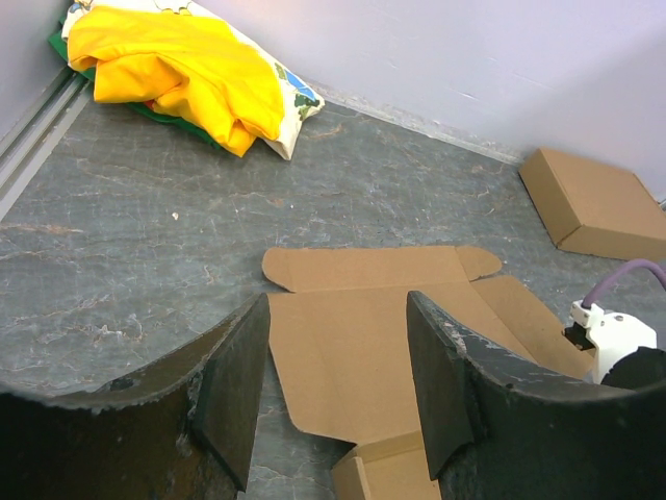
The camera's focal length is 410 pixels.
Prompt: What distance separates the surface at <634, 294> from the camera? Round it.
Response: 68 cm

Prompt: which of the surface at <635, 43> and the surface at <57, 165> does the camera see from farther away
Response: The surface at <635, 43>

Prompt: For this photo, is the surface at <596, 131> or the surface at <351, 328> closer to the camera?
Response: The surface at <351, 328>

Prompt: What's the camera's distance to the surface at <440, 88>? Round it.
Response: 68 cm

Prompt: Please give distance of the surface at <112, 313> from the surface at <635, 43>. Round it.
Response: 81 cm

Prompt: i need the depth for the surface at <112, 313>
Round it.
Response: 37 cm

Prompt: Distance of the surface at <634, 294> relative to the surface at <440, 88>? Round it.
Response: 48 cm

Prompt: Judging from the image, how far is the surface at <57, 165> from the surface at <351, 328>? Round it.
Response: 37 cm

